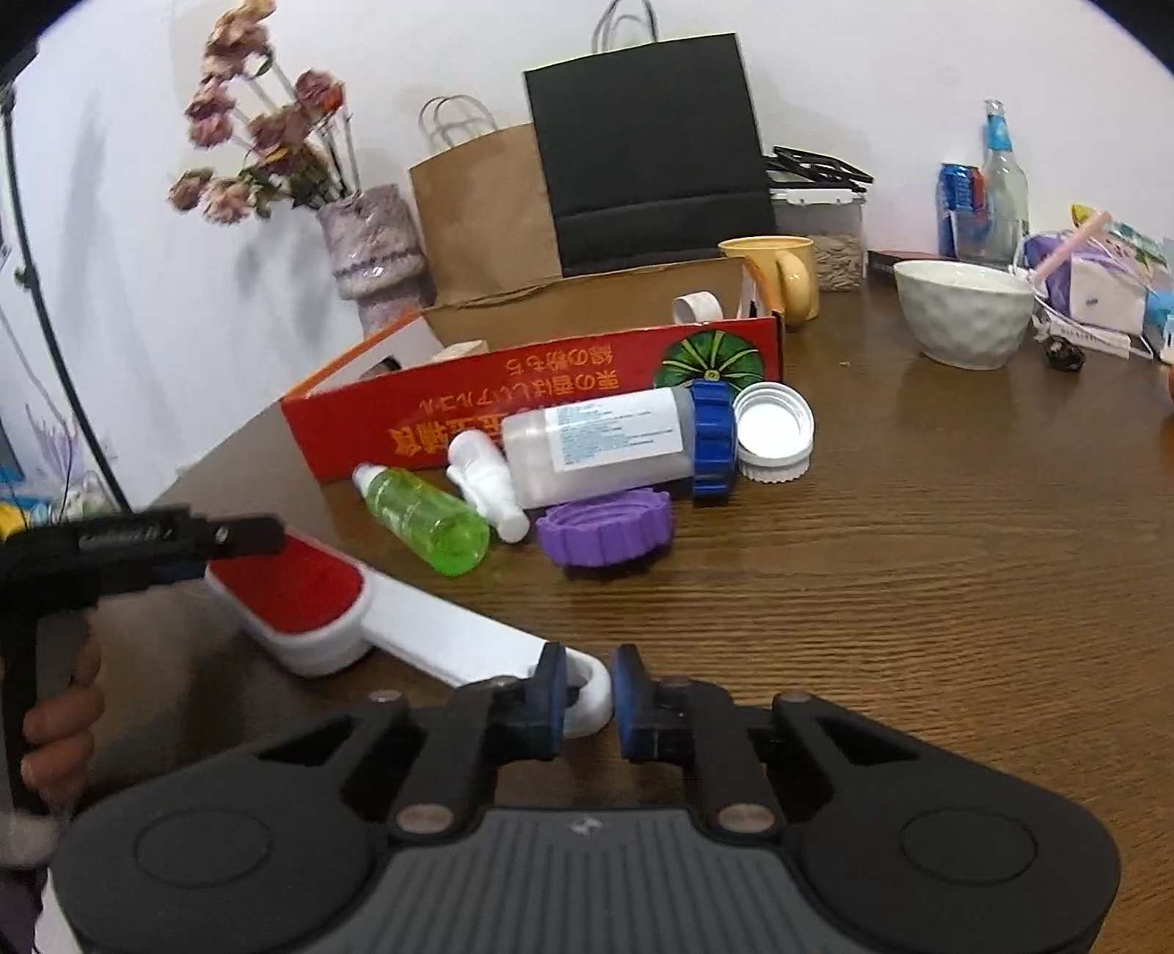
> If the white bottle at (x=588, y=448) stays put, which way does the yellow mug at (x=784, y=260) go to reach it, right or left?
left
> In camera depth, does carrying the yellow mug to the white bottle take it farther from the lens or closer to the lens?
closer
> Is the gripper opening of 3 inches too narrow to fit around the white bottle? Yes or no?
no
> The yellow mug remains still. In the picture, must the white bottle travel down or up to get to it?
up
